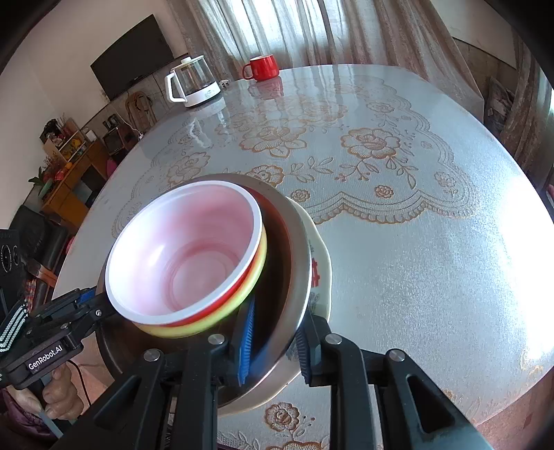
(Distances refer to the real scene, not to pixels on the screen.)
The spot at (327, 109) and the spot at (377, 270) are 320 mm apart.
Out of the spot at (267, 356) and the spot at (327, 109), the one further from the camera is the spot at (327, 109).
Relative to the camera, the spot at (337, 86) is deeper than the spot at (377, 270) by 238 mm.
